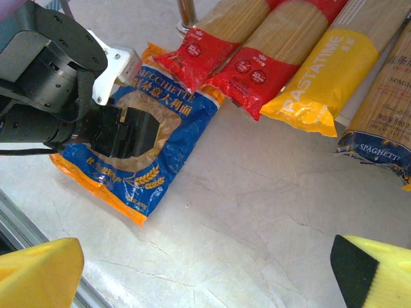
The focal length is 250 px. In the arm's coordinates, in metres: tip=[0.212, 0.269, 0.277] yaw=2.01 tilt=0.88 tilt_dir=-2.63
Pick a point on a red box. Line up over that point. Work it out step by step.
Red box: pixel (192, 61)
Where the gripper would land: (223, 262)
Error right in the image ≈ -0.030 m
Error up in the image ≈ 0.245 m
Image right, in the arm's axes = (cos(yaw), sin(yaw)) = (cos(2.01), sin(2.01)) = (-0.425, 0.905)
Image up, in the arm's axes = (-sin(yaw), cos(yaw)) = (-0.905, -0.425)
Move = error right * image right + error up * image up = -0.030 * (-0.425, 0.905) + 0.245 * (-0.905, -0.425) = (-0.209, -0.131) m
New position = tip + move = (0.212, 0.269) + (-0.209, -0.131) = (0.003, 0.138) m
Length of the move = sqrt((-0.209)^2 + (-0.131)^2) = 0.247 m
Lined up already (within 0.02 m)? 0.247 >= 0.02, so no
